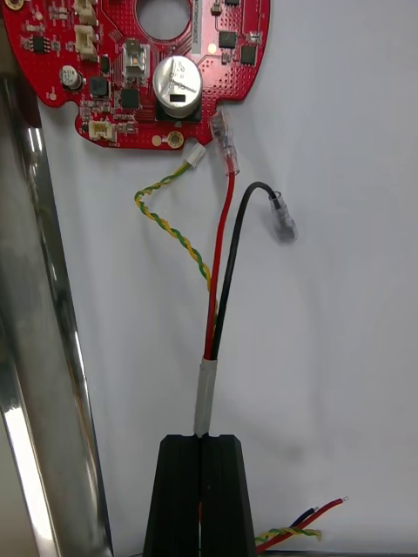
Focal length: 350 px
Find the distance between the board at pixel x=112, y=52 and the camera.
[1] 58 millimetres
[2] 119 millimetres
[2] 119 millimetres
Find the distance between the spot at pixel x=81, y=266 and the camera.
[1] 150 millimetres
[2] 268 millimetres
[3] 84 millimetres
[1] 150 millimetres
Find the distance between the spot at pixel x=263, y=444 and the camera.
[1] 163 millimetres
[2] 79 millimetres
[1] 163 millimetres
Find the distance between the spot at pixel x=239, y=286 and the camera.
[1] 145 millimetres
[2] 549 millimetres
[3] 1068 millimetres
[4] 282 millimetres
[1] 145 millimetres
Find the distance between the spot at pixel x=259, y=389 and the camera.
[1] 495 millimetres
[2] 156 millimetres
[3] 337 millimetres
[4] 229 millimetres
[2] 156 millimetres
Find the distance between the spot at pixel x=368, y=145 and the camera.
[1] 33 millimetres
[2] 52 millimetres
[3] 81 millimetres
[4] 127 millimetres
[4] 127 millimetres
